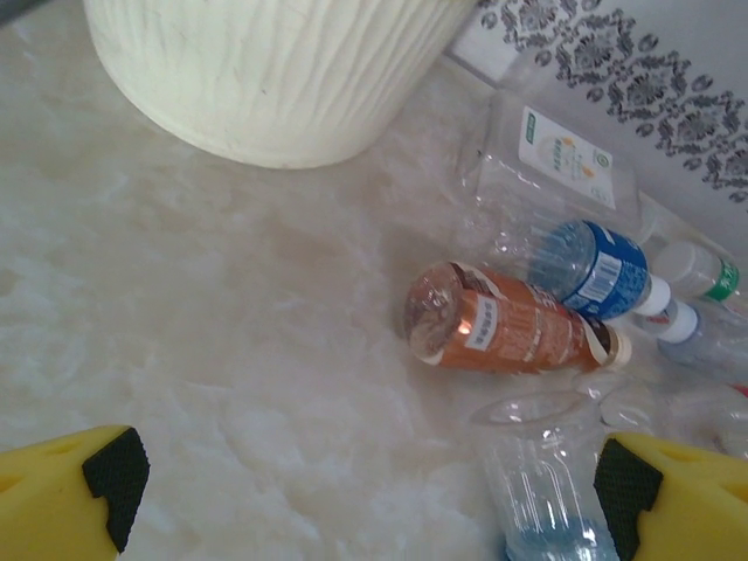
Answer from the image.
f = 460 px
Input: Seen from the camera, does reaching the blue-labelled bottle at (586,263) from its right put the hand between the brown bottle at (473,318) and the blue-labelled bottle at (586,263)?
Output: no
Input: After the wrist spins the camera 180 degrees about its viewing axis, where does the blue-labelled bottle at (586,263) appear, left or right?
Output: left
